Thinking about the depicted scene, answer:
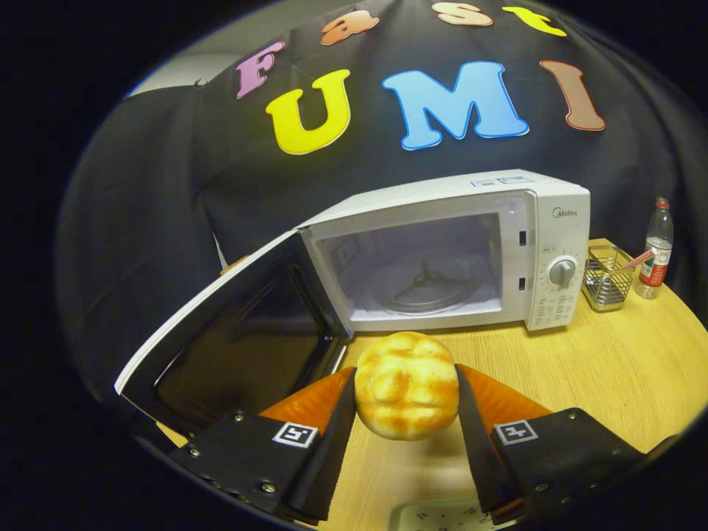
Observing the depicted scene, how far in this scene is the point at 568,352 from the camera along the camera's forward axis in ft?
0.696

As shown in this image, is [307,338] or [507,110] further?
[507,110]

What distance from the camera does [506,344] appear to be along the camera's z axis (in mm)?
283

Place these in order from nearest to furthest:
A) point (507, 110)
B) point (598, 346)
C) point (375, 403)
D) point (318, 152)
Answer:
point (375, 403)
point (598, 346)
point (507, 110)
point (318, 152)

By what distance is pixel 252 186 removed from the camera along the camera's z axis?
2.552 feet

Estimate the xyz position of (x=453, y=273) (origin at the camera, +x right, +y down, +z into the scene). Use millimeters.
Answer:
(190, 18, 437)

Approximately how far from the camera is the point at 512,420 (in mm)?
60

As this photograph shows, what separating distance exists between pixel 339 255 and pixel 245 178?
631 mm

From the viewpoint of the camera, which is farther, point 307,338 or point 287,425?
point 307,338

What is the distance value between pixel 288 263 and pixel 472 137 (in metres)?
0.554

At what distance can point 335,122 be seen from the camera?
60.1 centimetres

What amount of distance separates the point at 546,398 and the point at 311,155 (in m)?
0.841

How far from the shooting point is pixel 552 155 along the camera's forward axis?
40.0cm

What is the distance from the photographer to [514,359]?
0.252m

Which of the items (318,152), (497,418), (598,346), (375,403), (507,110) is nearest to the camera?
(497,418)

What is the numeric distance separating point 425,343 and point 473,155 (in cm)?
59.1

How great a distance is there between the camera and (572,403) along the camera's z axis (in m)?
0.145

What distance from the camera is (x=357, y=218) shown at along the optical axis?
0.288m

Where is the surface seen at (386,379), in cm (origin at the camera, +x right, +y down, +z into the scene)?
(1.4, 6.8, 11.2)

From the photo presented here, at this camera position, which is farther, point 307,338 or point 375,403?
point 307,338

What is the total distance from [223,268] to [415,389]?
1076 mm

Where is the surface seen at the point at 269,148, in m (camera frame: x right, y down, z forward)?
(-0.311, -0.448, 0.699)

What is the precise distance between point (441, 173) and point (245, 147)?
0.688m
